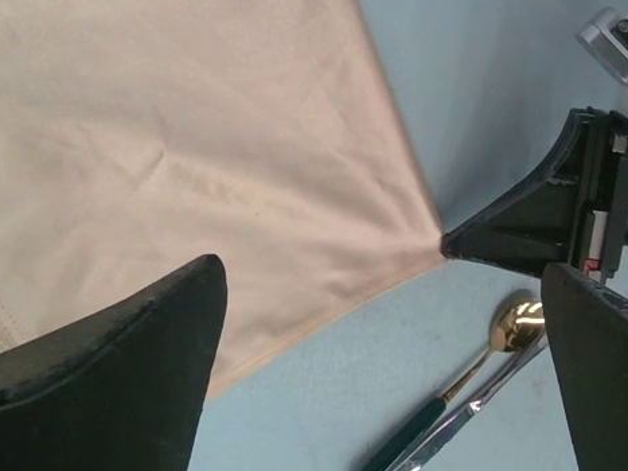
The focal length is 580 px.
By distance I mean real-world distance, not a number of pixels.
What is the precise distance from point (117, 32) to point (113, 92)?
30 mm

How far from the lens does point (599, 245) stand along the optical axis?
0.307 m

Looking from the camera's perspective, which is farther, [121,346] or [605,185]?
[605,185]

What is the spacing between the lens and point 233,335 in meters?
0.353

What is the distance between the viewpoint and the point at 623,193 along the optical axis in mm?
293

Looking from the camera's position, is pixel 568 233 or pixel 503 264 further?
pixel 503 264

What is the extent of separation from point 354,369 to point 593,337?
0.289 metres

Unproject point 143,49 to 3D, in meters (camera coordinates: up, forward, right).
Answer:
(0.096, 0.305, -0.087)

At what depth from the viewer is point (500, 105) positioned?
38.4cm

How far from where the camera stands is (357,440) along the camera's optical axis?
1.305 feet

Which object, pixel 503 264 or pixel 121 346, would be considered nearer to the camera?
pixel 121 346

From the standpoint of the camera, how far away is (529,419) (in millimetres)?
451

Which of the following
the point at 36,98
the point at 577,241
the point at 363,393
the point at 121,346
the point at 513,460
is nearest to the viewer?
the point at 121,346

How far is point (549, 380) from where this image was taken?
0.451 m

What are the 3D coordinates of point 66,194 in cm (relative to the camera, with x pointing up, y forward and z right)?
(2.1, 30.8, -12.4)

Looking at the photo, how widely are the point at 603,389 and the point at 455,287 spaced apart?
0.302 meters

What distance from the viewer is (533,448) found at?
459 millimetres

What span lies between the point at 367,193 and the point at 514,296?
148 mm

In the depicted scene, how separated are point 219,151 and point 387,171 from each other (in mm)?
106

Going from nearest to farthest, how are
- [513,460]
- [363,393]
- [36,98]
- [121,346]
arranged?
[121,346]
[36,98]
[363,393]
[513,460]

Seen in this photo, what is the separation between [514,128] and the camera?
39.2 centimetres

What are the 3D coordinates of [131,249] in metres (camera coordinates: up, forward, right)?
(-0.007, 0.324, -0.096)

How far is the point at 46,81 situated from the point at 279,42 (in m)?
0.119
